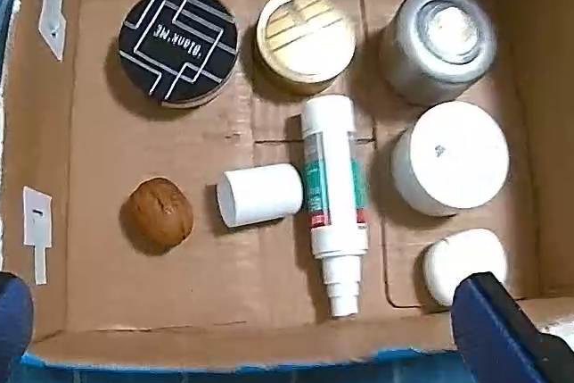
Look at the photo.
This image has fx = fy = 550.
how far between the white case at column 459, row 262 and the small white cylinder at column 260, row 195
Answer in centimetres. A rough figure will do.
Around 13 centimetres, point to point.
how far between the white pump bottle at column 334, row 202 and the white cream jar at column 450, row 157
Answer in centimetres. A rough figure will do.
Around 8 centimetres, point to point.
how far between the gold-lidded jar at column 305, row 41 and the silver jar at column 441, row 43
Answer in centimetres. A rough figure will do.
Around 8 centimetres, point to point.
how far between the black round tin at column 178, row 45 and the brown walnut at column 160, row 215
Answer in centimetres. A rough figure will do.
Around 10 centimetres, point to point.
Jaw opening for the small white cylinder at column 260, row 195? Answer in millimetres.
My estimate is 32 millimetres.
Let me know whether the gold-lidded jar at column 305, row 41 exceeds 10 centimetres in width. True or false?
false
